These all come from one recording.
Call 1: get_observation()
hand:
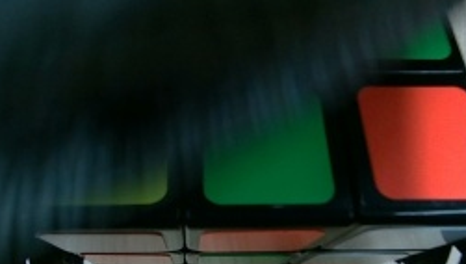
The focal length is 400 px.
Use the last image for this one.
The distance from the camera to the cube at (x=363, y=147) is 6.7 cm.
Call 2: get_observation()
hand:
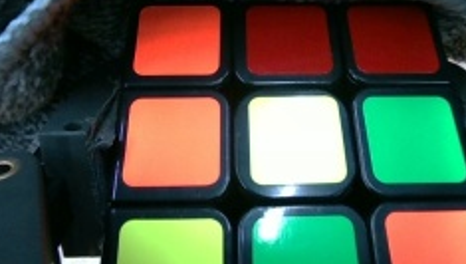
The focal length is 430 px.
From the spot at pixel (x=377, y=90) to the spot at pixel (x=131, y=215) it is 5.1 cm.
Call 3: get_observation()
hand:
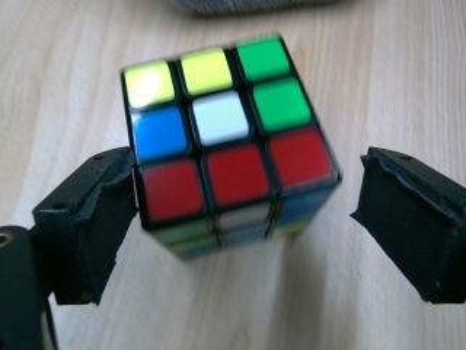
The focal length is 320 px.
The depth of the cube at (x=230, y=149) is 8.3 cm.
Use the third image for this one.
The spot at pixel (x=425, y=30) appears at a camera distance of 18.0 cm.
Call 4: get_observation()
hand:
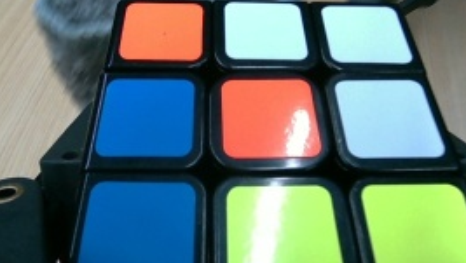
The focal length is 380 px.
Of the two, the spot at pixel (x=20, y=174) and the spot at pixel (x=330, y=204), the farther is the spot at pixel (x=20, y=174).
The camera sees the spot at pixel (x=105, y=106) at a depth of 7.5 cm.
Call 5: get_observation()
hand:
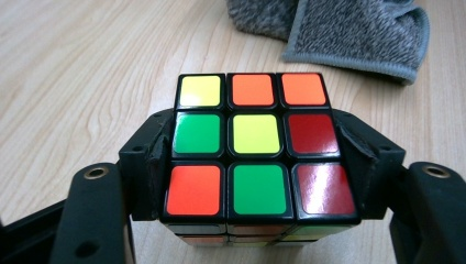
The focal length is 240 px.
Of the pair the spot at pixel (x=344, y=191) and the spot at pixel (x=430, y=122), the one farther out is the spot at pixel (x=430, y=122).
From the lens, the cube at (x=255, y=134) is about 8.7 cm away.
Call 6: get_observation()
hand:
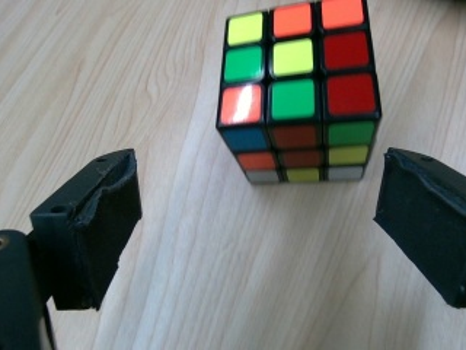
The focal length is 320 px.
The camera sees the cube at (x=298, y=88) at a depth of 11.1 cm.
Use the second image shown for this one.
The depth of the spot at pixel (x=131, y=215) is 7.6 cm.
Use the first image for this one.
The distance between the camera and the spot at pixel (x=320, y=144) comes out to 6.6 cm.
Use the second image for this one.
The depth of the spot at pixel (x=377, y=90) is 8.3 cm.
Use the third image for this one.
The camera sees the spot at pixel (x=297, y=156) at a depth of 8.3 cm.
